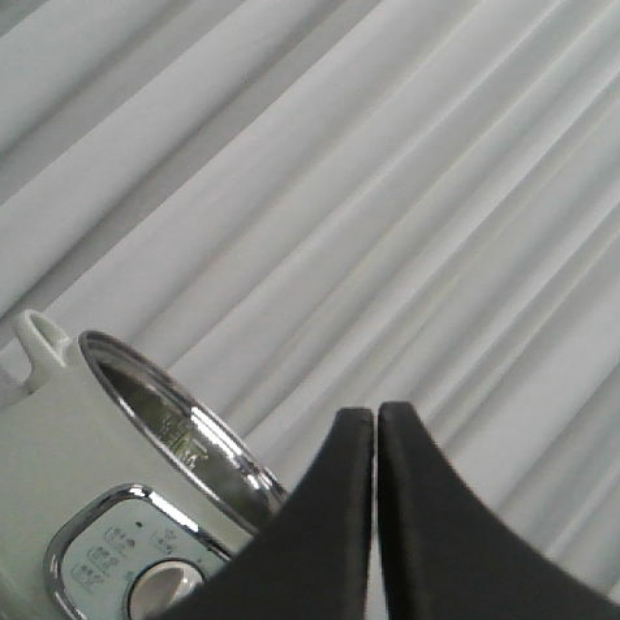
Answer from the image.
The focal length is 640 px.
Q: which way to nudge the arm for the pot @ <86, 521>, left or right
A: From what I can see, left.
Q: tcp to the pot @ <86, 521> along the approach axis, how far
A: Estimated 6.9 in.
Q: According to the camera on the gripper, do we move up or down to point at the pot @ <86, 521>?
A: Down.
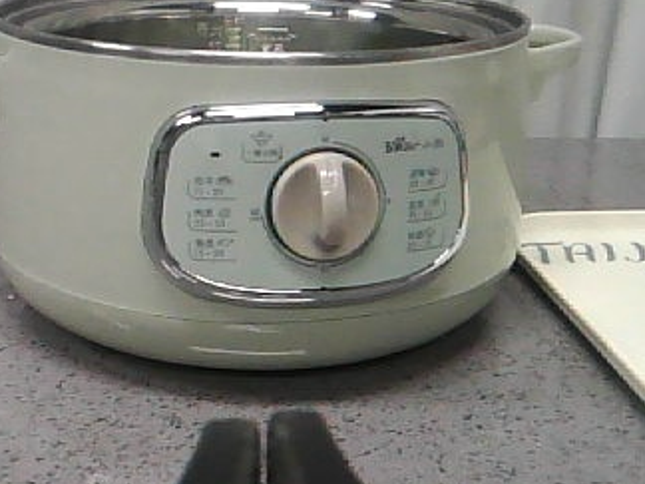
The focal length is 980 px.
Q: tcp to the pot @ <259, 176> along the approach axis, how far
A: Estimated 8.8 in.
